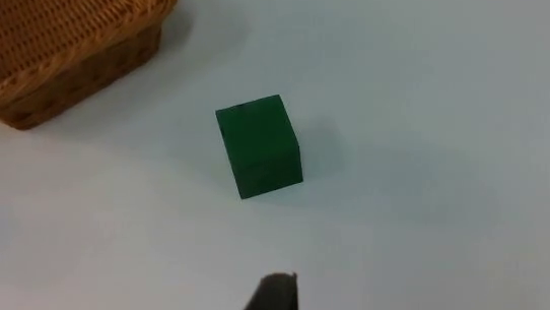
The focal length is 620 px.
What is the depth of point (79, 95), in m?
0.501
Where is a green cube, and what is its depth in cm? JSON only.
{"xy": [260, 140], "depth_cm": 42.4}
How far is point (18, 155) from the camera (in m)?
0.483
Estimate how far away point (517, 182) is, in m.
0.459
